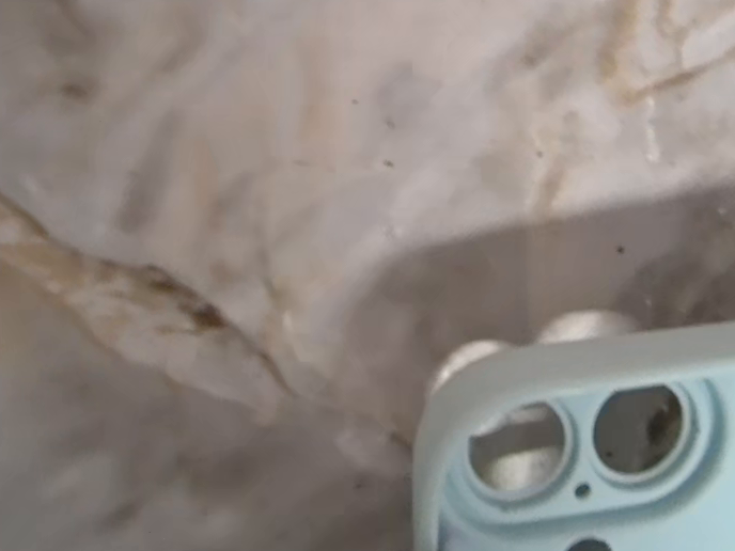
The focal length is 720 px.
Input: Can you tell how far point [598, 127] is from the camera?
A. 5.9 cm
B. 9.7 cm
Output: B
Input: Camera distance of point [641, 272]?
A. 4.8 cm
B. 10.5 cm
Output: B
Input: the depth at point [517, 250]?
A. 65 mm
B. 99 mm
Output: B
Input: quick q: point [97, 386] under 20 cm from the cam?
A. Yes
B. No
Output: A
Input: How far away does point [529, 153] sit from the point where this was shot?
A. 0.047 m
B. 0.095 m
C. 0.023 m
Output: B
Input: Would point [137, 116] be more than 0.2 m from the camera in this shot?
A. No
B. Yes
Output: A
